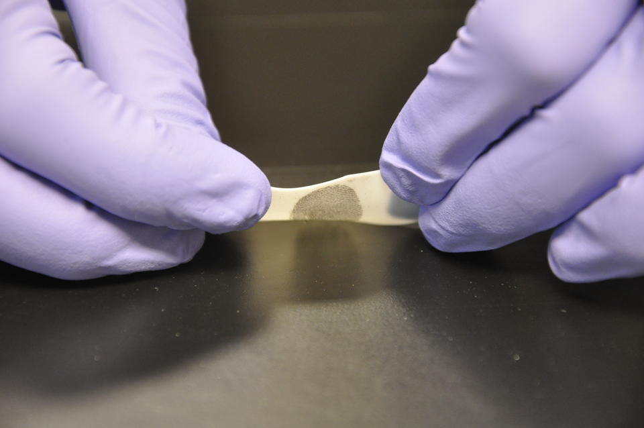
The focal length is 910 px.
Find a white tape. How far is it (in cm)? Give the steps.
Location: (343, 202)
Edges: (271, 202), (417, 207)
Apparent size = sqrt((417 - 271)^2 + (207 - 202)^2) = 146 px
True size ≈ 3.5 cm
Depth = focal length * true size / apparent size = 910 * 3.5 / 146 = 21.8 cm
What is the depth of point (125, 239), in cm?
18.9
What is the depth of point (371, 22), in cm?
26.0
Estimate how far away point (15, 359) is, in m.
0.174
